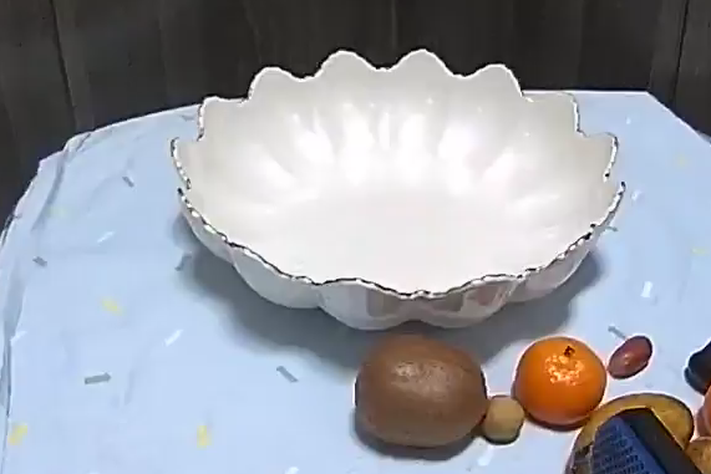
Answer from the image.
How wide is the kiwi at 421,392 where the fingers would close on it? Something like 6.1 centimetres.
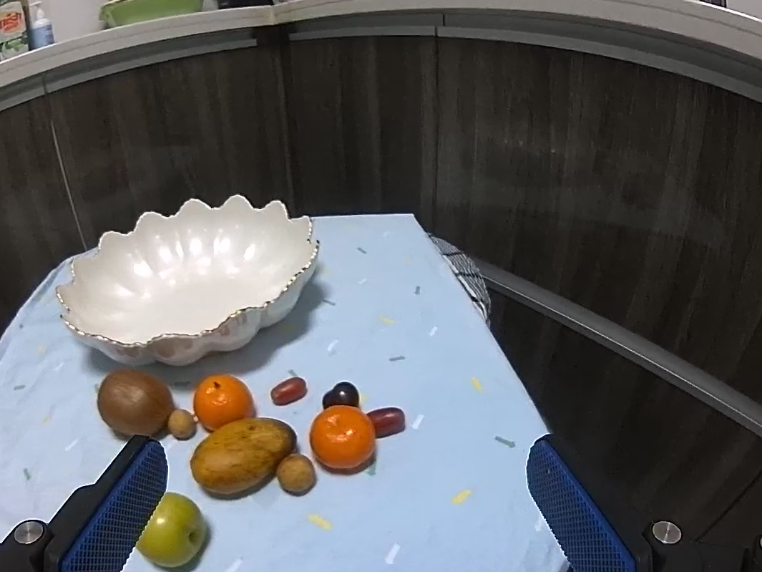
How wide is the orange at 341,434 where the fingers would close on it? Something like 4.3 centimetres.
